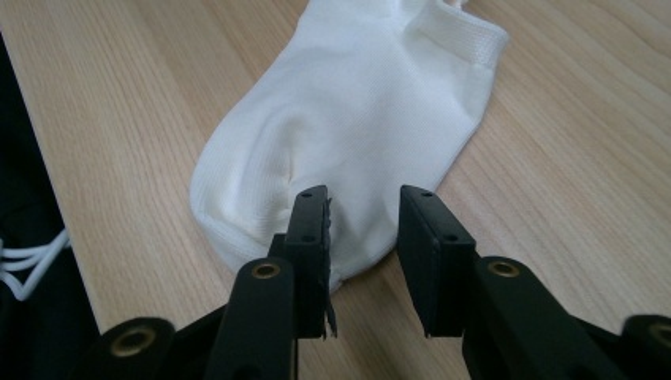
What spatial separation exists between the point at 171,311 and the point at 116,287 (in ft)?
0.068

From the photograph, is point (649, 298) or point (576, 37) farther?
point (576, 37)

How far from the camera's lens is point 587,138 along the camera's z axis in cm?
12.5

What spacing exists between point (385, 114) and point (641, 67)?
10.7 cm

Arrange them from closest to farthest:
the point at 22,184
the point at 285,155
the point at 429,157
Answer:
1. the point at 285,155
2. the point at 429,157
3. the point at 22,184

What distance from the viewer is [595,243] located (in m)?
0.111

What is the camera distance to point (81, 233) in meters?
0.116

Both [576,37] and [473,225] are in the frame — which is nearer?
[473,225]

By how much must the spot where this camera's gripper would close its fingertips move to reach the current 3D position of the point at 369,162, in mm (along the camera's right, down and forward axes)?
(3, -16, 2)

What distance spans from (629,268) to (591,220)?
1.7cm

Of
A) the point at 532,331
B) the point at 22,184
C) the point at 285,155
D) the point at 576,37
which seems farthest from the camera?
the point at 22,184

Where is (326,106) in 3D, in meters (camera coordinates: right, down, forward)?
(-0.003, -0.028, 0.119)

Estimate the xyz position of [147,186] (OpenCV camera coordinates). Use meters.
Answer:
(-0.067, -0.001, 0.122)

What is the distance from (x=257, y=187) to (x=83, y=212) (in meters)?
0.072

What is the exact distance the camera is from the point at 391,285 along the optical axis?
0.108m

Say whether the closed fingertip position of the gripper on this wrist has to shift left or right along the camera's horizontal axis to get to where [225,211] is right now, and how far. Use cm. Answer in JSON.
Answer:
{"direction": "left", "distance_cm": 3.8}

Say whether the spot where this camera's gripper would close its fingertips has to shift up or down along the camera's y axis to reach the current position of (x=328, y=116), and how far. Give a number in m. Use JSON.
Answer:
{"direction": "up", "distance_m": 0.031}

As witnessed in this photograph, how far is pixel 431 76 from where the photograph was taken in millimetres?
133

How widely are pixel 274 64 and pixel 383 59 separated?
0.044 m

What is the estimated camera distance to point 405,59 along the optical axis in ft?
0.443

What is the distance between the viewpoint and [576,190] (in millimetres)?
118

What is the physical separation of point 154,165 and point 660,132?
18.6 cm

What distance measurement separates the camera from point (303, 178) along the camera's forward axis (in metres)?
0.097

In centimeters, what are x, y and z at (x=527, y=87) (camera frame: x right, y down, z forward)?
(7.5, -4.0, 13.4)

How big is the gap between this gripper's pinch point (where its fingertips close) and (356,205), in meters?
0.017

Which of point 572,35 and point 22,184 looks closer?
point 572,35

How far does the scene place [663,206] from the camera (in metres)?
0.115
